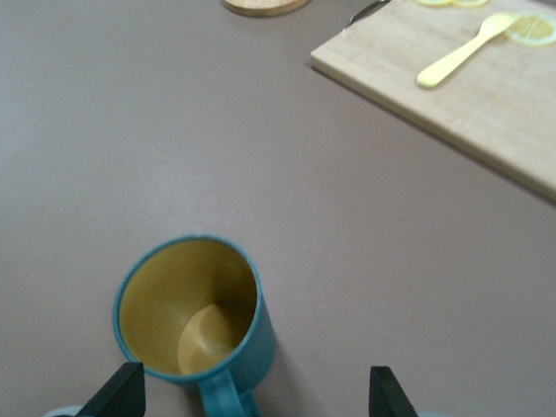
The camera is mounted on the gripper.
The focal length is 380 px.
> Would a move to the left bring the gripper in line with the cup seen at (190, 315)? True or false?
True.
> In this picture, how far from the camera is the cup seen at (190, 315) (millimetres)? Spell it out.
Two hundred ninety-four millimetres.
